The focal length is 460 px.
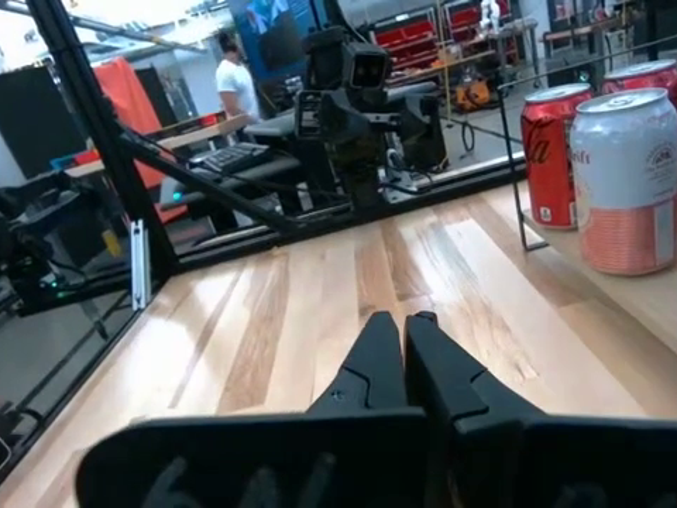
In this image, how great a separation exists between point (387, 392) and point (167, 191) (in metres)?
0.896

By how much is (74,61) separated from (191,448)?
78.4 cm

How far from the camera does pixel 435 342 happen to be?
86 millimetres

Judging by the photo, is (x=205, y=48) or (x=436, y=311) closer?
(x=436, y=311)

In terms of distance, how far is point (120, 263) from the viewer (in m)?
0.851

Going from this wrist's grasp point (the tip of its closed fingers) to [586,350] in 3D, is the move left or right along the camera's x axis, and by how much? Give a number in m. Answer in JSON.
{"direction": "right", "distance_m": 0.162}

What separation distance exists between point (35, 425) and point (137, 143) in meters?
0.447

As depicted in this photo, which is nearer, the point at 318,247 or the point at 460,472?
the point at 460,472

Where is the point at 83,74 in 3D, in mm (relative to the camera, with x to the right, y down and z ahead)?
(-369, -261, 676)

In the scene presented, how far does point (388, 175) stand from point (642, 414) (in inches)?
21.82

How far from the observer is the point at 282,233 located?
72.8 cm

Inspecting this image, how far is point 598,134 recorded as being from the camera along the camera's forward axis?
0.957 ft

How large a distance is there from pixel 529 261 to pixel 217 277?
1.411 ft

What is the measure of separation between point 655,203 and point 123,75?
3.056 m

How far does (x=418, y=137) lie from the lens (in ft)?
1.933

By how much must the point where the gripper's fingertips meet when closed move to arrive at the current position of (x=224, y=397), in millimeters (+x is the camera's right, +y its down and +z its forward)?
(-113, 104, 289)

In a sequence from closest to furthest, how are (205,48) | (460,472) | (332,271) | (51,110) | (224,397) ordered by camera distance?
(460,472) → (224,397) → (332,271) → (51,110) → (205,48)

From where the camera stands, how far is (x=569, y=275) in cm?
41.0

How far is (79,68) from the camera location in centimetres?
67.2

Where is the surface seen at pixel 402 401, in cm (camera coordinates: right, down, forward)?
(0.9, 2.1, 6.5)

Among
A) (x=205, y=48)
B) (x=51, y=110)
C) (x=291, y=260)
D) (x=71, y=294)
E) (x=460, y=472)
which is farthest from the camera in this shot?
(x=205, y=48)

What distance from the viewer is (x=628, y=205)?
0.300 metres

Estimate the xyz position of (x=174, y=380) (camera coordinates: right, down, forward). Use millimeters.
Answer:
(-157, 121, 444)

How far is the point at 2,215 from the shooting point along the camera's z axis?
31.53 inches

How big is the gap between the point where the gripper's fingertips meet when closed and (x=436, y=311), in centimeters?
32.5

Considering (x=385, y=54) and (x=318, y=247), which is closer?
(x=385, y=54)

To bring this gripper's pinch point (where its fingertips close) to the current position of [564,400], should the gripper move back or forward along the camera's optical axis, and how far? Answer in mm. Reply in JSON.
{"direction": "forward", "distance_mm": 176}
